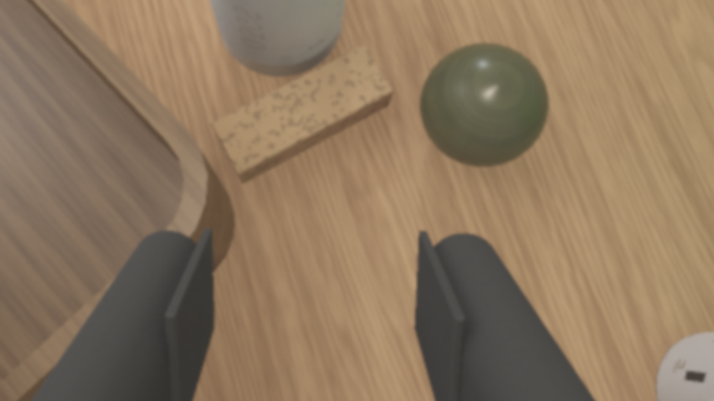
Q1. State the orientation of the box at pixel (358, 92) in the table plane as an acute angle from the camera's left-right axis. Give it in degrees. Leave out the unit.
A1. 30

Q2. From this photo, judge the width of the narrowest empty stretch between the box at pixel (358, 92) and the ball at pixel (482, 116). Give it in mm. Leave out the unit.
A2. 13

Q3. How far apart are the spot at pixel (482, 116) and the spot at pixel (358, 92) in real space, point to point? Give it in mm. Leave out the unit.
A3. 61

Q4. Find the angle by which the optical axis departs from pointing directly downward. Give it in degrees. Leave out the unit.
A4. 11

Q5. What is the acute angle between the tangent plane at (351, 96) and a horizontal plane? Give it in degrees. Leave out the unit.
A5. 0

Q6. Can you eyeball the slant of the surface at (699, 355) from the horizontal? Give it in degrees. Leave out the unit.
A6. 90

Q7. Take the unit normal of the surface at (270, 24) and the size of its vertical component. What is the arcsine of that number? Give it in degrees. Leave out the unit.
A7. 0

